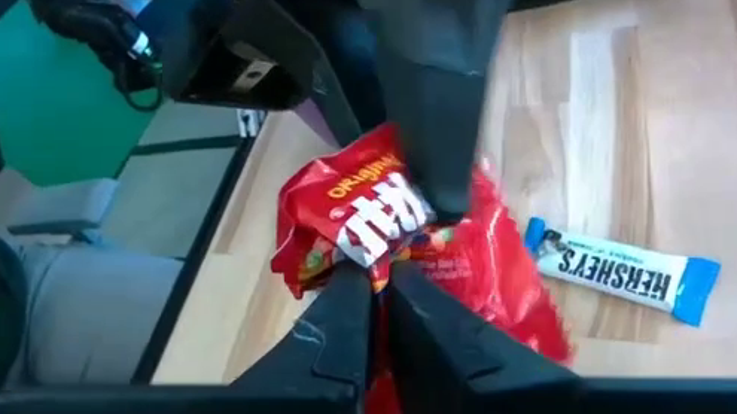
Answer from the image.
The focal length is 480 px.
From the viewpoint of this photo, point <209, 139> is 7.1 feet away.
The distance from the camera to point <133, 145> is 7.9 feet.
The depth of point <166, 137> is 7.7 feet.
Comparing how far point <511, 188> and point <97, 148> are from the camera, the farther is point <97, 148>.
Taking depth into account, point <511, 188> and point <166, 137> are 7.6 feet apart.
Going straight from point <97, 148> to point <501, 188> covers 7.9 feet.
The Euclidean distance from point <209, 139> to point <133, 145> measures 1.8 feet.
